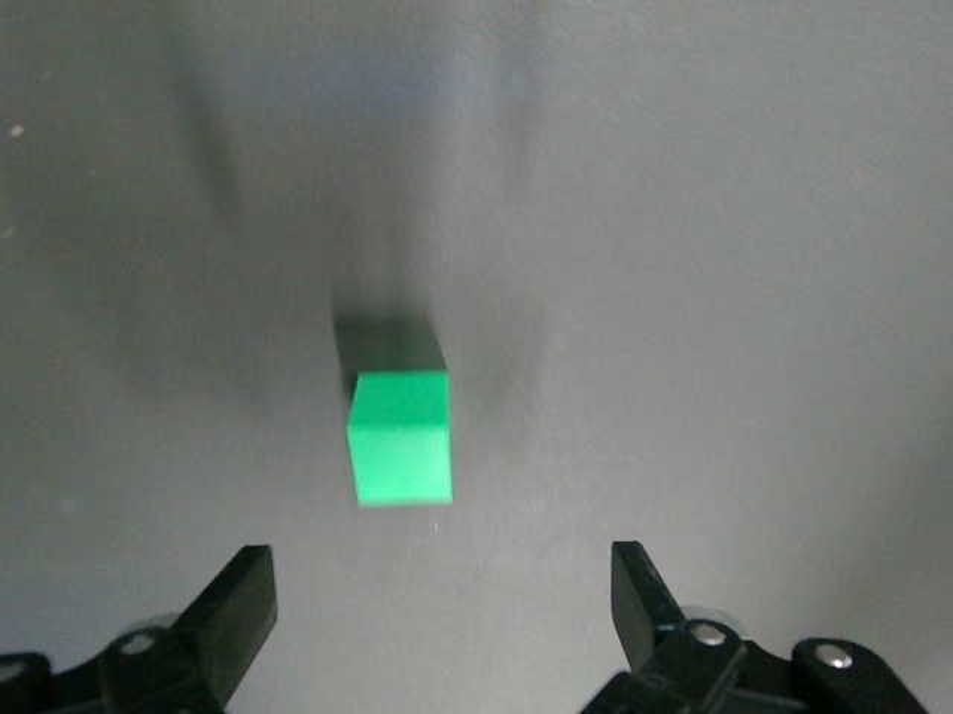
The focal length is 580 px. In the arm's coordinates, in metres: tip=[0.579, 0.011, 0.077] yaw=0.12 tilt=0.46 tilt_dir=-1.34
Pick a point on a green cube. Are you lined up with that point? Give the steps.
Green cube: at (398, 424)
Where the gripper would land: (443, 469)
Gap right in the image ≈ -0.014 m
Gap up in the image ≈ 0.018 m
Image right, in the arm's axes = (cos(yaw), sin(yaw)) = (cos(0.12), sin(0.12)) = (0.993, 0.120)
Image up, in the arm's axes = (-sin(yaw), cos(yaw)) = (-0.120, 0.993)
Move = gap right · image right + gap up · image up = -0.014 · (0.993, 0.120) + 0.018 · (-0.120, 0.993) = (-0.016, 0.016) m
New position = tip + move = (0.579, 0.011) + (-0.016, 0.016) = (0.563, 0.027) m
Distance to move = √((-0.016)² + 0.016²) = 0.023 m
Lined up (within 0.02 m)? 0.023 ≥ 0.02, so no
